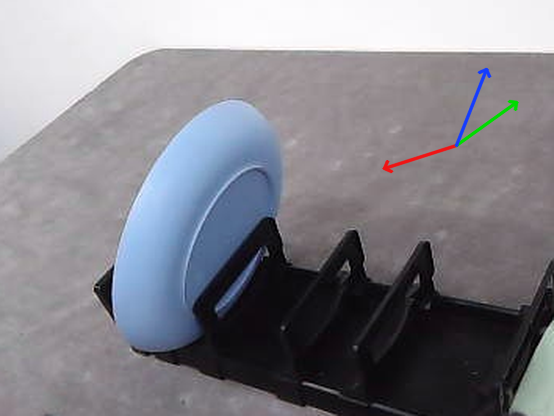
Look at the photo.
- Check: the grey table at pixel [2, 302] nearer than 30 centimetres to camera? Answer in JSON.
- {"value": false}
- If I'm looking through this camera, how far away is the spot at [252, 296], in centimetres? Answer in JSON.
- {"value_cm": 57.5}
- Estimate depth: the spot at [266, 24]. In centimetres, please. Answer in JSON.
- {"value_cm": 98.1}
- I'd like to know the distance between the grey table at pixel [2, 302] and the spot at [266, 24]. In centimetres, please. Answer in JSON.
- {"value_cm": 50.8}
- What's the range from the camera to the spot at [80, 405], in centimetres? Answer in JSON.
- {"value_cm": 56.9}
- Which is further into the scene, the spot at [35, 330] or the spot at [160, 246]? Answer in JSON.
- {"value": "spot at [35, 330]"}
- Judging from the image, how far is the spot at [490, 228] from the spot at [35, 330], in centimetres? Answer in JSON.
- {"value_cm": 42.6}
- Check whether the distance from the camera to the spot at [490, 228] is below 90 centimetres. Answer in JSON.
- {"value": true}
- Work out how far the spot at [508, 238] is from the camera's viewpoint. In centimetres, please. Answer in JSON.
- {"value_cm": 57.1}
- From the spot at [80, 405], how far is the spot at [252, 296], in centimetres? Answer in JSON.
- {"value_cm": 16.7}
